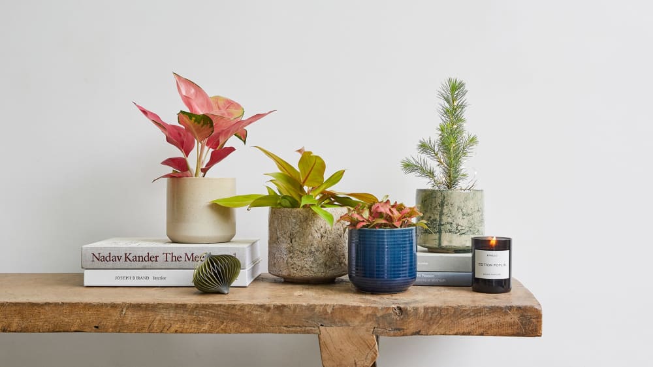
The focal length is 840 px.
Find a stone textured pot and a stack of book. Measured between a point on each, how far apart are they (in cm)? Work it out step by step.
Stone textured pot: pixel (306, 245), depth ≈ 144.3 cm
Stack of book: pixel (160, 261), depth ≈ 143.6 cm
Gap across the image ≈ 25.1 cm
Depth gap = 144.3 - 143.6 = 0.7 cm
Total distance = sqrt(gap across the image^2 + depth gap^2) = sqrt(25.1^2 + 0.7^2) = 25.1 cm
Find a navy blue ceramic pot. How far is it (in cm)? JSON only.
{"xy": [382, 259], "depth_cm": 135.5}
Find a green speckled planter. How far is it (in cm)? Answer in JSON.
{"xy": [450, 219], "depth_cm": 147.6}
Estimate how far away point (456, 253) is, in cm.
149.2
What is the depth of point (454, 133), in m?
1.524
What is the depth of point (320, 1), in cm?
169.0
